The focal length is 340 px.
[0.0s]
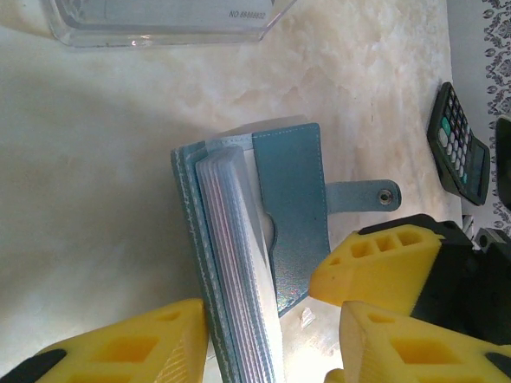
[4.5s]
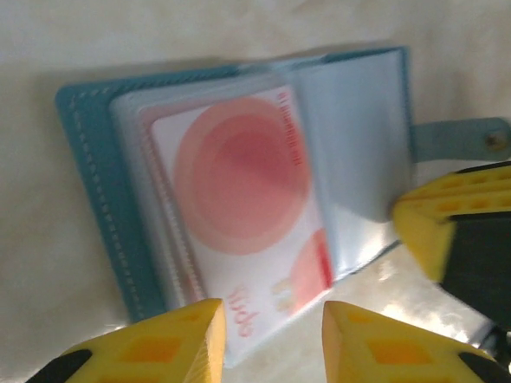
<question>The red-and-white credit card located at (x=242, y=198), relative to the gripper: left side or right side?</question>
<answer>left</answer>
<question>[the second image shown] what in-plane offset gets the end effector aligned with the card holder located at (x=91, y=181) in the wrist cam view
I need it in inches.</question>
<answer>left: 2.1 inches, up: 1.3 inches</answer>
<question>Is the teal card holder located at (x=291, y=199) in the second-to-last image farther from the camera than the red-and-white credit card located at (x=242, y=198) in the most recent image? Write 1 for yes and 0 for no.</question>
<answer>1</answer>
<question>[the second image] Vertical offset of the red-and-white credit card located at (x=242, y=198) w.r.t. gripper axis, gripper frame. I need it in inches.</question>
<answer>up: 0.7 inches</answer>
